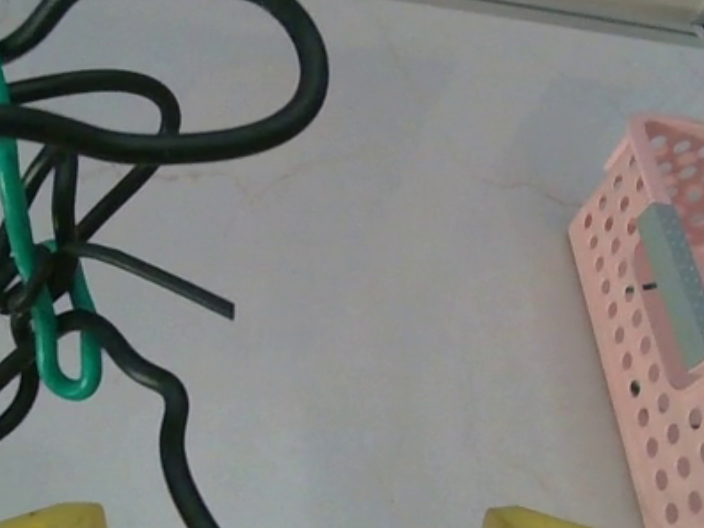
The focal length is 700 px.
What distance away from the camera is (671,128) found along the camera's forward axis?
37.2 centimetres

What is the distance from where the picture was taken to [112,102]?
38.8cm

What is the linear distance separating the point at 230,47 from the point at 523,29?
237 mm

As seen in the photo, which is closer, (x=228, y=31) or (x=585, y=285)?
(x=585, y=285)

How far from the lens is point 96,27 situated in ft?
1.38

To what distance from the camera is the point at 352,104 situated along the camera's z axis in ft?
1.46

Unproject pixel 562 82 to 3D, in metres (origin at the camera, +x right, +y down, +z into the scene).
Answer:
(0.150, -0.130, 0.522)

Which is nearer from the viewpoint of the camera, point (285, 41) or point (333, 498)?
point (333, 498)

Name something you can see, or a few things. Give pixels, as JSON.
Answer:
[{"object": "knot", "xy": [13, 226]}, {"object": "loose black strand", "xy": [173, 468]}]

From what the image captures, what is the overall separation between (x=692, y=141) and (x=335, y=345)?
0.21 m

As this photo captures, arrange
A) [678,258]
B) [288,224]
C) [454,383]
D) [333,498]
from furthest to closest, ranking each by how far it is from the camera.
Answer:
[288,224] > [454,383] > [678,258] > [333,498]

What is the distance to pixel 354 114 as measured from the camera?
1.438ft

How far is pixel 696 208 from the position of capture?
0.42 meters

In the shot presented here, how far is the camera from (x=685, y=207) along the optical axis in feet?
1.37

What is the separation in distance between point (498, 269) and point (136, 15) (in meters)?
0.28

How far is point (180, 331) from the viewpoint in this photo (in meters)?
0.31

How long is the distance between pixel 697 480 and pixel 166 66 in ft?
1.15

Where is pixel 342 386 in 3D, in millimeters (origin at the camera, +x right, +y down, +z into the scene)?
(-5, 56, 320)
